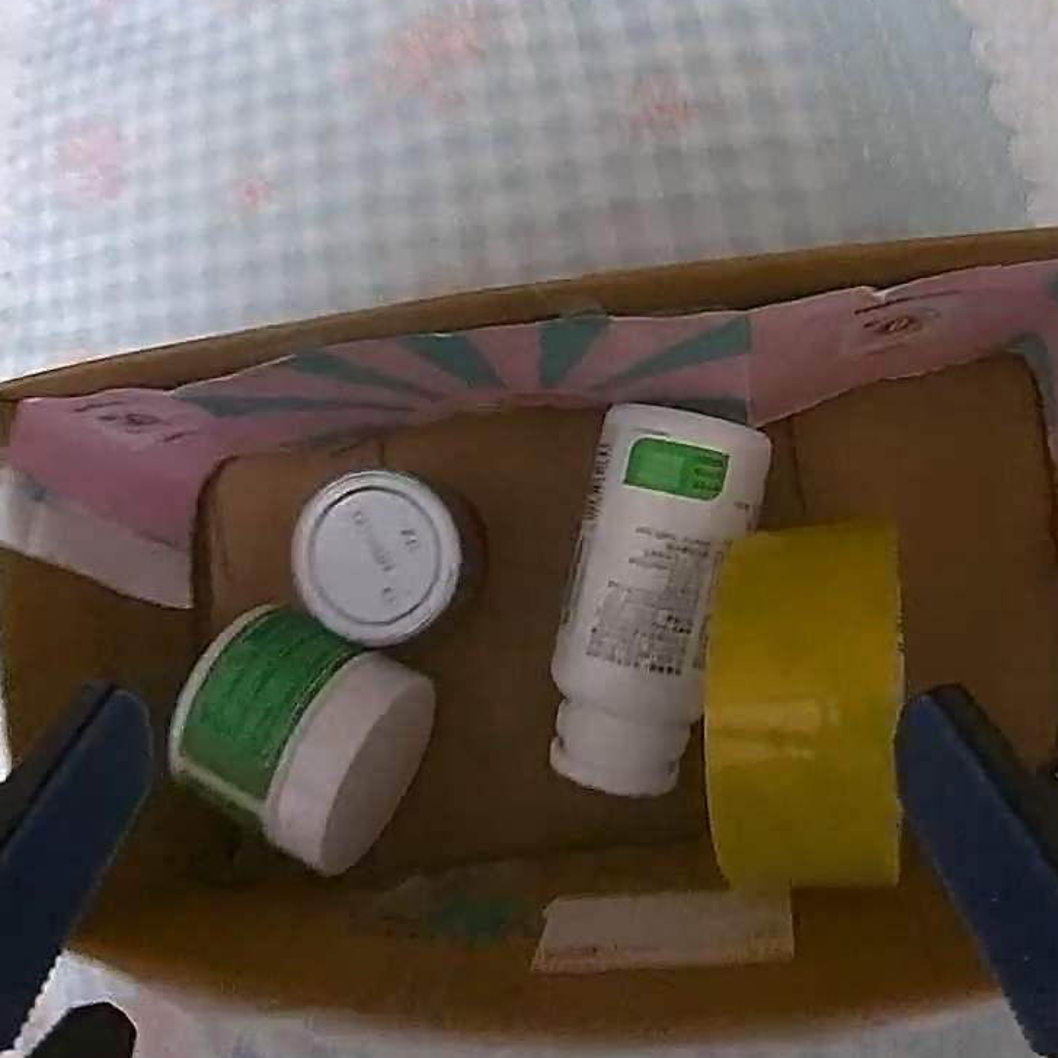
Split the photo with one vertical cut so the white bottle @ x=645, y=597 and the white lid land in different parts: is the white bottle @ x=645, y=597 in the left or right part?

right

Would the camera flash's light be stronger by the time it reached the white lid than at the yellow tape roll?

no

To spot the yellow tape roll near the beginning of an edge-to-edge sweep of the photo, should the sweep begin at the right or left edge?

right

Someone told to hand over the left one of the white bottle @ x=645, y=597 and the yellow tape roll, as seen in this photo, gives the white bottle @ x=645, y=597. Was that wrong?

no

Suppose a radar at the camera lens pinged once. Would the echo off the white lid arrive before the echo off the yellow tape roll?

no

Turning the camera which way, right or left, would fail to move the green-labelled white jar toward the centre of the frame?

right

